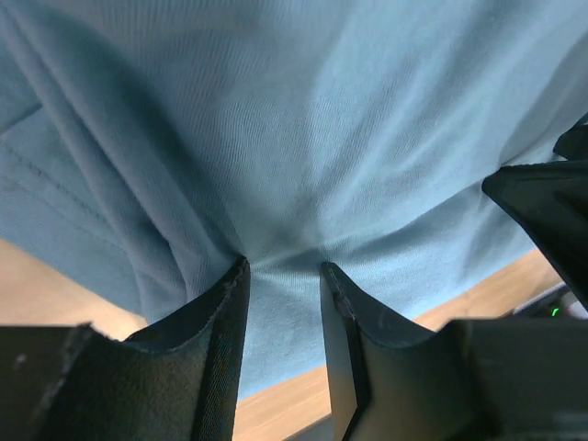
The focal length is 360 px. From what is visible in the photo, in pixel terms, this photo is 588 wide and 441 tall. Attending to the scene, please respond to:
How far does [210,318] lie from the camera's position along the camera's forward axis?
0.282 feet

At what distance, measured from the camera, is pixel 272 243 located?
0.457ft

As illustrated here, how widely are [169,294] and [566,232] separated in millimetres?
159

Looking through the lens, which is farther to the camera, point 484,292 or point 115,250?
point 484,292

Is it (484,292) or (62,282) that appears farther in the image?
(484,292)

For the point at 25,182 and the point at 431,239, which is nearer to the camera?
the point at 25,182

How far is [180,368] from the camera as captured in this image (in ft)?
0.17

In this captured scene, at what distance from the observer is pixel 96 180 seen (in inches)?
3.82

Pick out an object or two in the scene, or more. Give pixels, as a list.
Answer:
- cloth (303, 138)

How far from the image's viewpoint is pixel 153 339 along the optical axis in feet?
0.23

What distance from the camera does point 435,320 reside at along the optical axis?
0.32 metres

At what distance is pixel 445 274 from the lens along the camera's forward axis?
0.664ft

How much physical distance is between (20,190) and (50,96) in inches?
1.27

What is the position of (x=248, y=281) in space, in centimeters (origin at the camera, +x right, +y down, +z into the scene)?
(-1.8, 2.3, 14.0)

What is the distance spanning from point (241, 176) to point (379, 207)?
0.07m

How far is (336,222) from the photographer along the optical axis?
5.87 inches

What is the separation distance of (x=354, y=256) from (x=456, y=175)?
0.06 metres

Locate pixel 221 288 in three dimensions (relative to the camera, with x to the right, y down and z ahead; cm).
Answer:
(-2.2, 2.0, 10.9)
